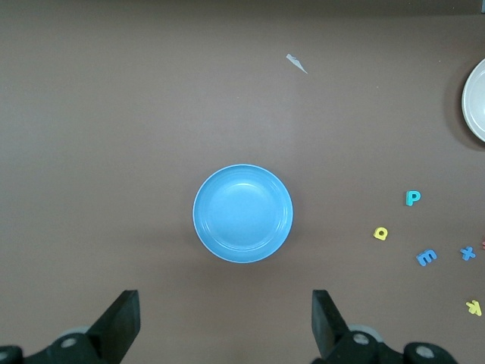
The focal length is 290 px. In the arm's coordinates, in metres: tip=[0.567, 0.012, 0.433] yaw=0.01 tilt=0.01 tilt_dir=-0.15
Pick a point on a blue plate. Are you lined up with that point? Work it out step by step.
Blue plate: at (242, 213)
Spot straight below the gripper: (238, 197)
Offset right in the picture ≈ 0.010 m
Offset up in the picture ≈ -0.033 m
Picture right, in the arm's axes = (cos(yaw), sin(yaw)) = (cos(0.01), sin(0.01)) = (1.000, 0.010)
Picture up, in the arm's axes = (-sin(yaw), cos(yaw)) = (-0.010, 1.000)
Move = offset right × picture right + offset up × picture up = 0.010 × (1.000, 0.010) + (-0.033) × (-0.010, 1.000) = (0.010, -0.033) m
Target = tip + move = (0.567, 0.012) + (0.010, -0.033) = (0.577, -0.021) m
Distance to move = √(0.010² + (-0.033)²) = 0.034 m
Lined up (within 0.02 m)? 0.034 ≥ 0.02, so no
